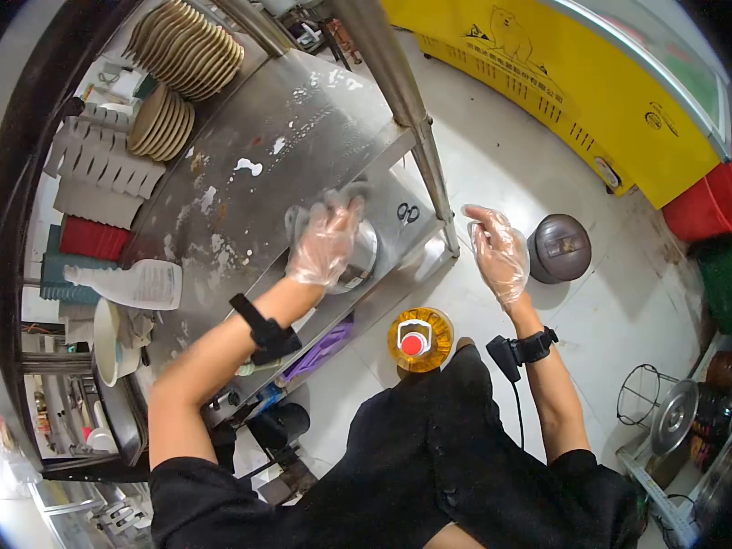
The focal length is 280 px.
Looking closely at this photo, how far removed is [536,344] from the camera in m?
0.323

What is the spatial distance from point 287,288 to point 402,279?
909 millimetres

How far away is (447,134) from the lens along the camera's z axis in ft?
4.280

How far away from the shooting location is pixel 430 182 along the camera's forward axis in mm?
548

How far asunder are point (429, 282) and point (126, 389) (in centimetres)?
126.5

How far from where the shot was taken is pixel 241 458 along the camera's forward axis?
1.195m

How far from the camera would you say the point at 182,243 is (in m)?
0.508

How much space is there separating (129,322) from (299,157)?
0.557 metres

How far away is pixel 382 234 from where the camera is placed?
2.706ft

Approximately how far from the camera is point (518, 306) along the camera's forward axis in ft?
1.088

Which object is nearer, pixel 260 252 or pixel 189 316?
pixel 260 252

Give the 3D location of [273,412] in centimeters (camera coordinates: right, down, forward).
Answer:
(-49.0, 74.6, 132.8)

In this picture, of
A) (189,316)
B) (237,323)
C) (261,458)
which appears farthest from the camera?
(261,458)

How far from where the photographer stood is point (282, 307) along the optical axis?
31.9 centimetres

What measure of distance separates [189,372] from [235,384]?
0.810 meters

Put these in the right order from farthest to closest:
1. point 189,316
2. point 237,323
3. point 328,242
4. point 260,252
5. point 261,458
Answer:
point 261,458 > point 189,316 > point 260,252 > point 328,242 > point 237,323

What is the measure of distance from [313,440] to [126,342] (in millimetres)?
1215

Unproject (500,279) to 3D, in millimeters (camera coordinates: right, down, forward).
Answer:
(180, 6, 344)

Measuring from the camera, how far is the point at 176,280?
47.8cm

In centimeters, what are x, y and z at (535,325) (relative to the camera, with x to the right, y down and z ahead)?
(22.7, 6.5, 32.1)

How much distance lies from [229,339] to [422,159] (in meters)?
0.422

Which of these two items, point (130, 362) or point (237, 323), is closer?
point (237, 323)
